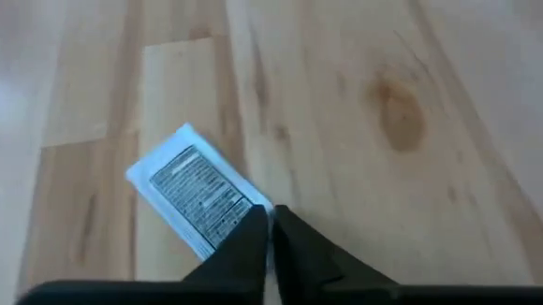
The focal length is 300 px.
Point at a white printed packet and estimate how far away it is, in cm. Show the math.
Pixel: (202, 196)
Edges: (165, 221), (228, 164)
Apparent size = √((228 − 165)² + (221 − 164)²) = 85 px
Physical size ≈ 3.3 cm
Depth = focal length × physical size ÷ apparent size = 300 × 3.3 ÷ 85 = 11.6 cm
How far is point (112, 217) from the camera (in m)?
0.12
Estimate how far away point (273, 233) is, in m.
0.10
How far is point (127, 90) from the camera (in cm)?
14.0
